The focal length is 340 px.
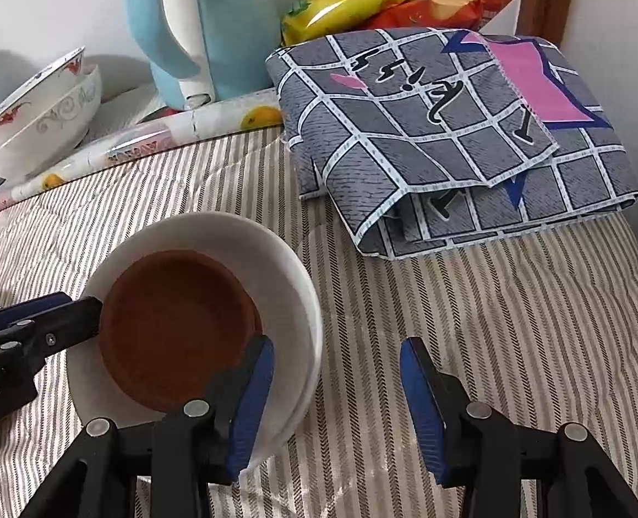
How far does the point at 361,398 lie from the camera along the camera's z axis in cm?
16.0

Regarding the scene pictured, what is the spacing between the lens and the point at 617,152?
0.569 feet

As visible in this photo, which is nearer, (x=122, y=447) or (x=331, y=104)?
(x=122, y=447)

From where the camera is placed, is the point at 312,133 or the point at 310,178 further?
the point at 310,178

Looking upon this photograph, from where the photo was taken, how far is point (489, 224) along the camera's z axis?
201 mm

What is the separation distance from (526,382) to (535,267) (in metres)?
0.077

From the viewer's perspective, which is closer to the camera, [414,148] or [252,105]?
[414,148]

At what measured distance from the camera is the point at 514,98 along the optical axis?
199mm

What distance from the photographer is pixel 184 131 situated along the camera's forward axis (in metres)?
0.264

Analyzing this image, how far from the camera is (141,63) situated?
1.213 feet

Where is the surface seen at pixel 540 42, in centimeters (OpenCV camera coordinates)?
(20.8, -20.8, 22.2)

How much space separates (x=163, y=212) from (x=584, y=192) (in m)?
0.317

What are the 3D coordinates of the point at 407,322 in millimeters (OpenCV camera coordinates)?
(48, 35, 178)

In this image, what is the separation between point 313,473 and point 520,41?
1.199ft

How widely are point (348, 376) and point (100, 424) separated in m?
0.124

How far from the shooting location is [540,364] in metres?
0.154

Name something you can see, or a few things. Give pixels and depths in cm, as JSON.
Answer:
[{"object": "folded grey checked cloth", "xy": [440, 131], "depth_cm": 20.3}, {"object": "brown dish", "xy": [175, 324], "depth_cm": 13.2}, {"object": "white bowl", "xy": [291, 280], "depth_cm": 13.8}]

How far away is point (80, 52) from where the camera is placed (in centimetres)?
26.6
